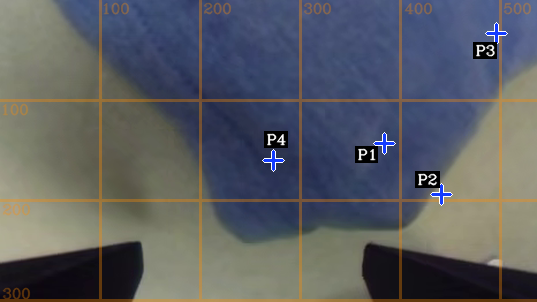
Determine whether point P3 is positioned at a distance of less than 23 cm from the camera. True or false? true
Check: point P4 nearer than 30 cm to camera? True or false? true
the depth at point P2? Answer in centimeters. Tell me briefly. Roughly 15.1 cm from the viewpoint.
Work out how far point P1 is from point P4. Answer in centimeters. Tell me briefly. approx 4.0 cm
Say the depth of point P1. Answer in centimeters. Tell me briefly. Looks like 13.6 cm.
